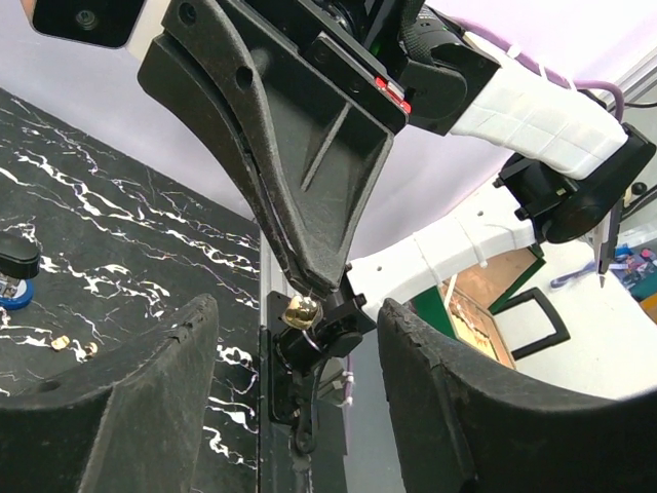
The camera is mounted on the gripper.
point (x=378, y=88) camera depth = 18.3 centimeters
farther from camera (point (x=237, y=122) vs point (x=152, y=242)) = Point (x=152, y=242)
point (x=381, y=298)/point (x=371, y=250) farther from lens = Point (x=371, y=250)
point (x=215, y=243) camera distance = 63.8 centimeters
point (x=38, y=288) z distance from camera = 41.1 centimeters
